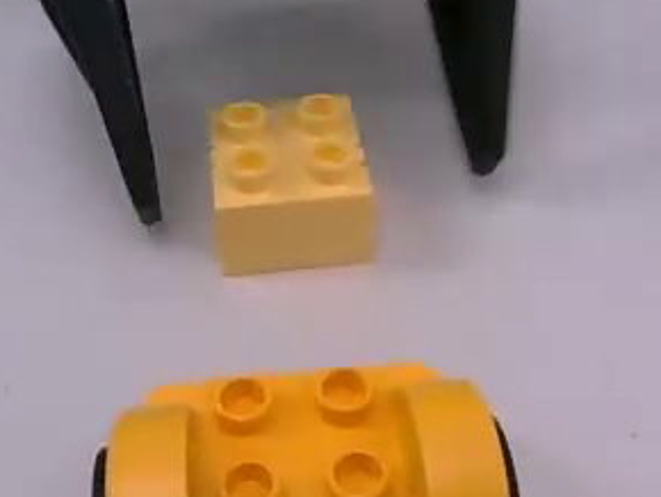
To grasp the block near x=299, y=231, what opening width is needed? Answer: 1.3 inches wide.
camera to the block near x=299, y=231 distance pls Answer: It's about 7.2 inches away.
